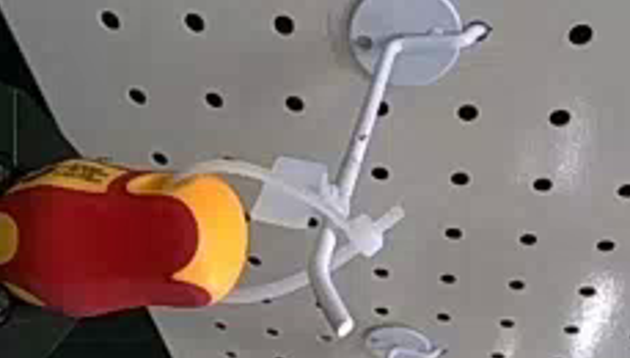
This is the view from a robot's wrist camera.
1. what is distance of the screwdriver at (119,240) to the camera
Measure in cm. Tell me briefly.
Estimated at 12.3 centimetres.
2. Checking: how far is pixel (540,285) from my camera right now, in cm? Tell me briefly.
Roughly 24.6 centimetres.
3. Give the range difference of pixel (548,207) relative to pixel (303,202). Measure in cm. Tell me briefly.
Depth difference is 8.5 centimetres.
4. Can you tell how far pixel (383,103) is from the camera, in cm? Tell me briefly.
The camera is 20.6 centimetres from pixel (383,103).
